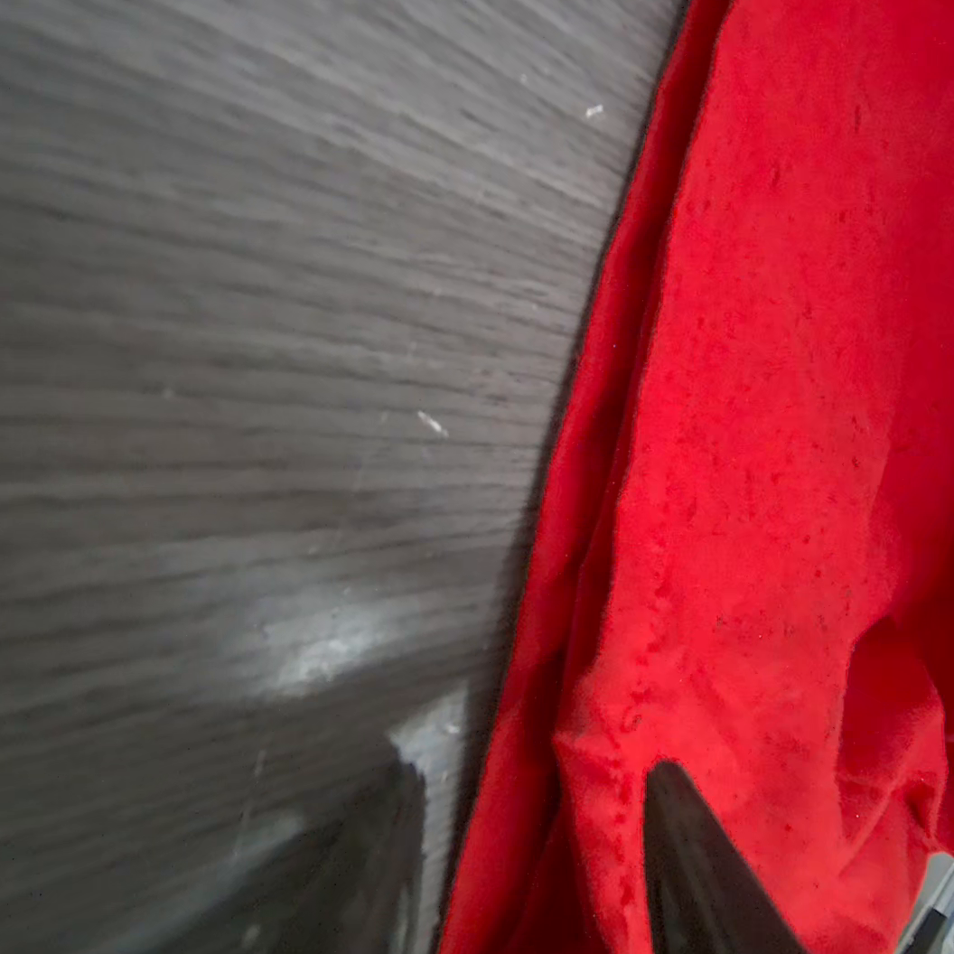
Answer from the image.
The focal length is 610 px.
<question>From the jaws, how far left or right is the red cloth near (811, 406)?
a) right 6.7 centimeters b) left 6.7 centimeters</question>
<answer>a) right 6.7 centimeters</answer>
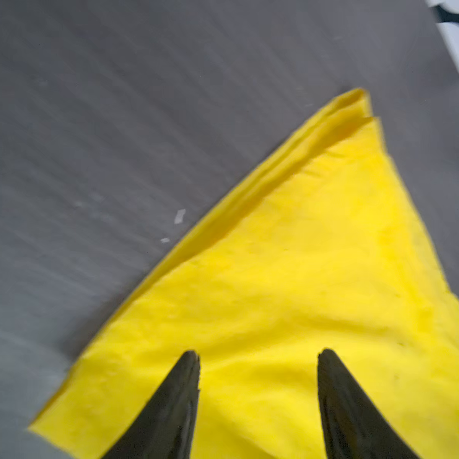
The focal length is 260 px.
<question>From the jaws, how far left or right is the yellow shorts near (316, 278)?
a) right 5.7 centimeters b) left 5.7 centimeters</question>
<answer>a) right 5.7 centimeters</answer>
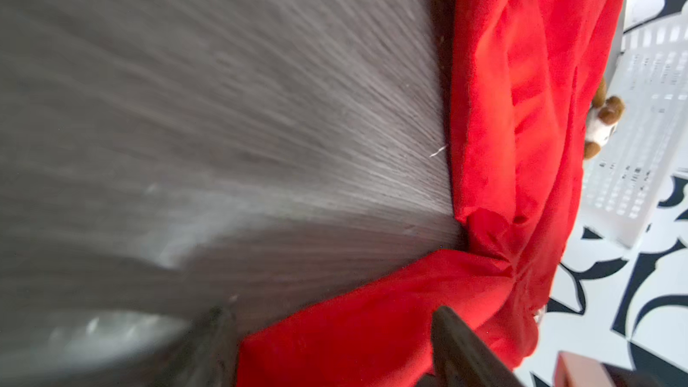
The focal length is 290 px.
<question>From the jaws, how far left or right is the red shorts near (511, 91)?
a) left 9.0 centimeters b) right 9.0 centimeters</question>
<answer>b) right 9.0 centimeters</answer>
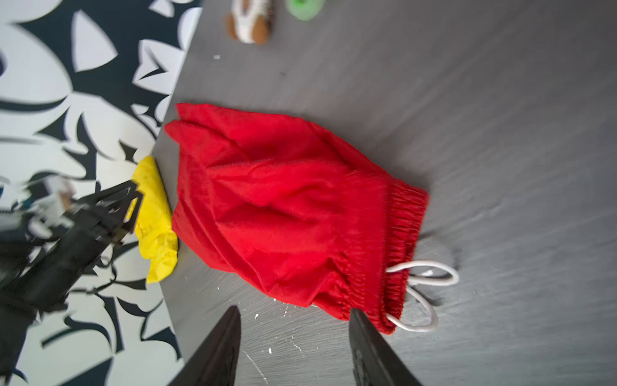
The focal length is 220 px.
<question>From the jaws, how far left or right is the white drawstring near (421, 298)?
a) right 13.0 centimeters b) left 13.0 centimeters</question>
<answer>a) right 13.0 centimeters</answer>
